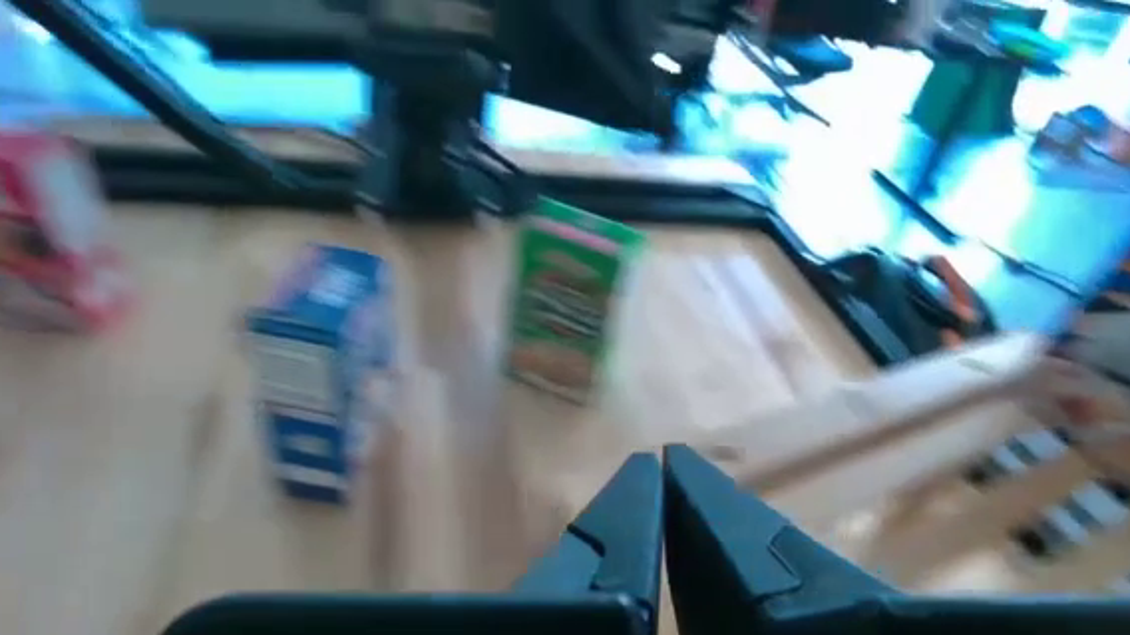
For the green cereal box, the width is six centimetres.
